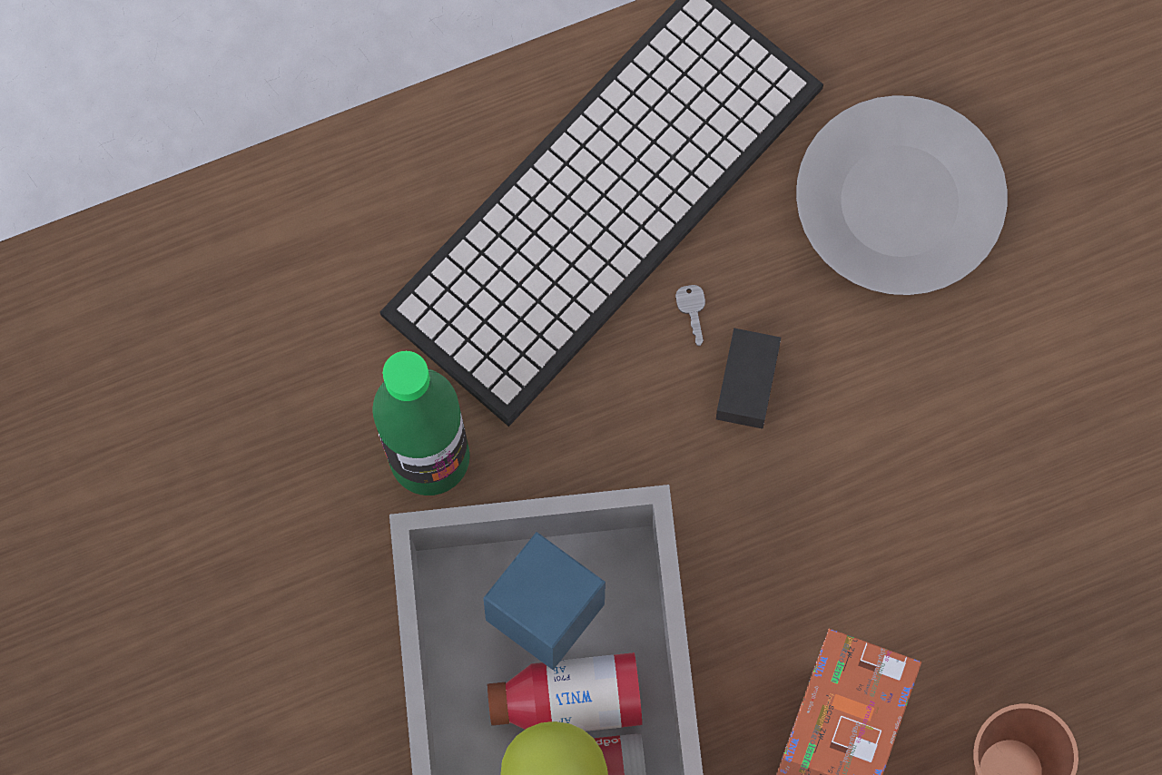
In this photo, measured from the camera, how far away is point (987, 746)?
199.6 centimetres

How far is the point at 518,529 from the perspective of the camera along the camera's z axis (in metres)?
2.02

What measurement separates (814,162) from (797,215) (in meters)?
0.04

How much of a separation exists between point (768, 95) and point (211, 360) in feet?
1.53

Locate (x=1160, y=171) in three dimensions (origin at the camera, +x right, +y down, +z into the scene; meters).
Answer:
(0.440, -0.164, 2.125)

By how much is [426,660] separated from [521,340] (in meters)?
0.25

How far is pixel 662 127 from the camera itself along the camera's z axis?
2.12m

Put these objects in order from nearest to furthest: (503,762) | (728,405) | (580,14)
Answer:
(503,762)
(728,405)
(580,14)

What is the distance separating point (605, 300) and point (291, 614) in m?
0.33

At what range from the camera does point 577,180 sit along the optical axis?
6.934 feet

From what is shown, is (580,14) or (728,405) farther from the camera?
(580,14)

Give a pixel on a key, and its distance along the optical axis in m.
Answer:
(692,308), 2.099 m

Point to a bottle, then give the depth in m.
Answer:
(571, 694), 1.972 m

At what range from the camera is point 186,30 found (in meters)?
3.04

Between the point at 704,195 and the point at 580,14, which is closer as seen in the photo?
the point at 704,195

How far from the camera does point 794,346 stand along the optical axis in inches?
82.44

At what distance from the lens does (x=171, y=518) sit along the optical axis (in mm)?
2067

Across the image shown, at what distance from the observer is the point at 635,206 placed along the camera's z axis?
2.11 metres

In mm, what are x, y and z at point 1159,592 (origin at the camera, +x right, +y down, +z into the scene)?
(422, 149, 2040)
